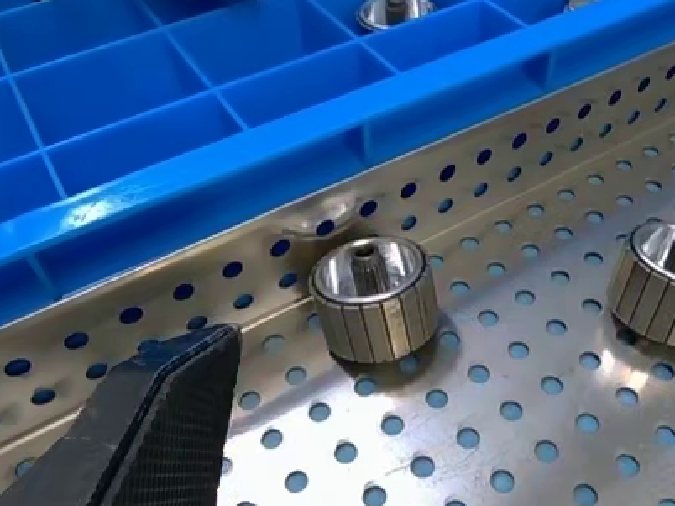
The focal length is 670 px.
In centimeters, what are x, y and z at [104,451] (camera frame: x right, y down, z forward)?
(-2.2, 1.9, 6.4)

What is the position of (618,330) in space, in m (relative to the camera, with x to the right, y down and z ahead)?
(0.087, 0.024, 0.195)

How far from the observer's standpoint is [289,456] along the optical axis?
0.18 m

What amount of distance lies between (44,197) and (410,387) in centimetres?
13.2

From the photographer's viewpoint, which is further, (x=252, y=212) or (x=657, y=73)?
(x=657, y=73)

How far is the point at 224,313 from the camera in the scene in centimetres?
19.9

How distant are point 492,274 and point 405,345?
0.161 feet

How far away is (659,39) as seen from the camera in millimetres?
232

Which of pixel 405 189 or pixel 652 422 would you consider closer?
pixel 652 422

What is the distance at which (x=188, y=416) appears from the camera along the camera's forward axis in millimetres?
79

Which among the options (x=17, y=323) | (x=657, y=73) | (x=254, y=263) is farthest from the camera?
(x=657, y=73)

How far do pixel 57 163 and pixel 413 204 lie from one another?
11.3 cm

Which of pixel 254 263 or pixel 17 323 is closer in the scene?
pixel 17 323

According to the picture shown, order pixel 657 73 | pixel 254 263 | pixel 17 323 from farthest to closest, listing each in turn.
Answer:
1. pixel 657 73
2. pixel 254 263
3. pixel 17 323

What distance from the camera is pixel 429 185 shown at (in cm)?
21.1

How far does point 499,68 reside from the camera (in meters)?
0.20

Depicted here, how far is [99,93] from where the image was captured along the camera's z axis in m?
0.26

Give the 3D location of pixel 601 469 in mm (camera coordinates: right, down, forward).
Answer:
(69, 57, 165)

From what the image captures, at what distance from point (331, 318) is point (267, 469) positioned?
0.143ft

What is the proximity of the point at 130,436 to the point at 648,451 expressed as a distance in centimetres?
14.9

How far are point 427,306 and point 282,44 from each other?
0.15 metres

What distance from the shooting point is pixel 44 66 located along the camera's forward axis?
9.72 inches

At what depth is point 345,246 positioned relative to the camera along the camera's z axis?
0.20 metres
